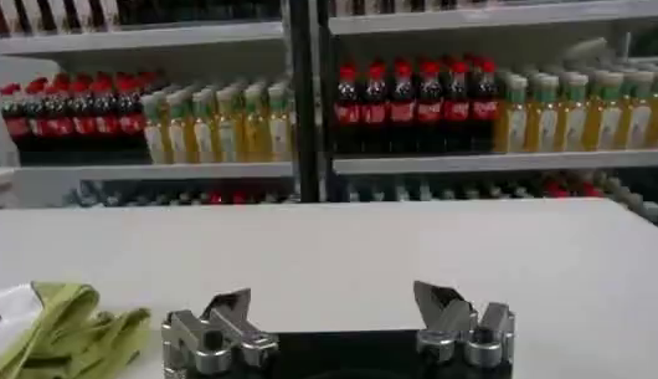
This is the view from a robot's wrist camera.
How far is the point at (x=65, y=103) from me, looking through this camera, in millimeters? 1168mm
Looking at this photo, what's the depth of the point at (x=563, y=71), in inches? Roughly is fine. 44in
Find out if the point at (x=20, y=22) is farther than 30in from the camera yes
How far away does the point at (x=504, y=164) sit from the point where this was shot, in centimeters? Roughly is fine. 108cm
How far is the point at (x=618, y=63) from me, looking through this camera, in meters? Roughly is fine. 1.22m
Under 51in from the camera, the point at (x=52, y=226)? yes
